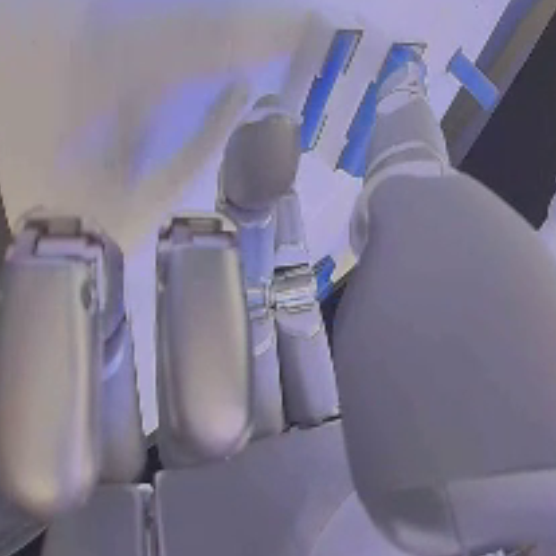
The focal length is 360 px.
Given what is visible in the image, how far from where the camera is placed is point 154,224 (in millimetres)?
149

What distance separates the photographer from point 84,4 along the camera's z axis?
0.072 m

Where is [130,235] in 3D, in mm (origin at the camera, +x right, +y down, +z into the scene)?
(-60, -13, 142)

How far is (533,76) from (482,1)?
0.532 m

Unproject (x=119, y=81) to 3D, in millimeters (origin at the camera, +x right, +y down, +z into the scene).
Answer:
(-47, -43, 94)

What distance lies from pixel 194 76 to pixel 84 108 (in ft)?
0.121

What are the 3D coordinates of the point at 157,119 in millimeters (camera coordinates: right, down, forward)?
(-41, -41, 113)

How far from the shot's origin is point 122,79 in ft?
0.307

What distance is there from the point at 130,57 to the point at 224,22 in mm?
31

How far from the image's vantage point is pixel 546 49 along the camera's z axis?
0.529 m

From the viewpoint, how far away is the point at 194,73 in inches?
4.33

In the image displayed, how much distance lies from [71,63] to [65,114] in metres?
0.013

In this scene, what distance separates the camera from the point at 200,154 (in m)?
0.139

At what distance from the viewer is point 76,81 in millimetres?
85

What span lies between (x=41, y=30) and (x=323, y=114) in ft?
0.394

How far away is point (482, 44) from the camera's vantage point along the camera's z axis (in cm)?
27.9

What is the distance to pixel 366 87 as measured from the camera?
16.0cm
